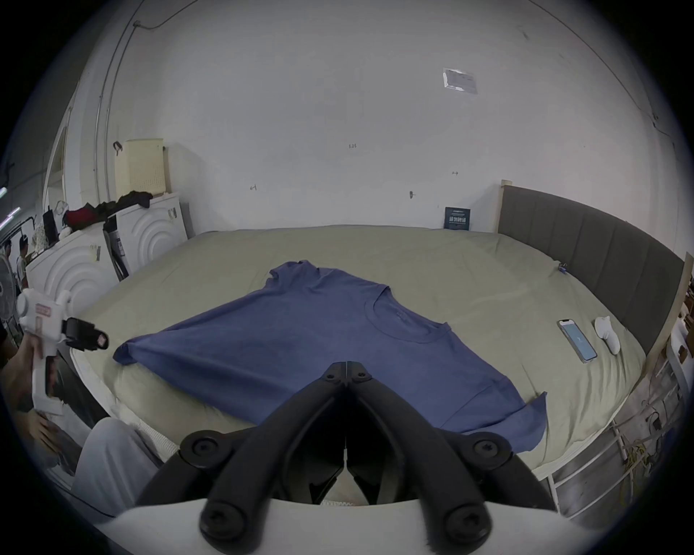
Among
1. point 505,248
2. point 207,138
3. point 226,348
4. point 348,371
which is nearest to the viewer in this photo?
point 348,371

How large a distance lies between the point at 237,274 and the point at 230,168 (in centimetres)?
95.7

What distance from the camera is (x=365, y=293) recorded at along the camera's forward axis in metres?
0.487

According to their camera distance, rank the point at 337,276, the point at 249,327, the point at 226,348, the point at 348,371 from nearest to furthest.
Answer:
1. the point at 348,371
2. the point at 226,348
3. the point at 249,327
4. the point at 337,276

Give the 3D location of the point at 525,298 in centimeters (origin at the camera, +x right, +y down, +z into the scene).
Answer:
(48.0, 5.6, 41.6)

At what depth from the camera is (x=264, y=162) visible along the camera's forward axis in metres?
1.069

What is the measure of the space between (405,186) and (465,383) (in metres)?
1.082

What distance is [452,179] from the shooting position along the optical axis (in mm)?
1020

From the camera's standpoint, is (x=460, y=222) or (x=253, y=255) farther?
(x=460, y=222)

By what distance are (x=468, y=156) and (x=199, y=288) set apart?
1448 mm

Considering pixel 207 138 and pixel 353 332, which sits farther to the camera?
pixel 207 138

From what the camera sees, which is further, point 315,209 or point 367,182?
point 315,209

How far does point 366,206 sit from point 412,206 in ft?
0.900

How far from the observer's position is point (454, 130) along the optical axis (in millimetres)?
880

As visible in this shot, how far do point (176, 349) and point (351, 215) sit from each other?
42.83 inches

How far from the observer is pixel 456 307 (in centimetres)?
42.2

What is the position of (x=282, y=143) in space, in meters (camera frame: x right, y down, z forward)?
(-0.380, -0.792, 1.012)

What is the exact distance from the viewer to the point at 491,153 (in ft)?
2.944

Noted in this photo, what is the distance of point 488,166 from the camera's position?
3.089 feet

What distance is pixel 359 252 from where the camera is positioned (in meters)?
0.728

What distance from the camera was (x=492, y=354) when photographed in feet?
0.968

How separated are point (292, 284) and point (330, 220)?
0.786 metres

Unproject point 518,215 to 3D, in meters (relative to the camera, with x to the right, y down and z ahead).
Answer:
(0.896, -0.327, 0.798)
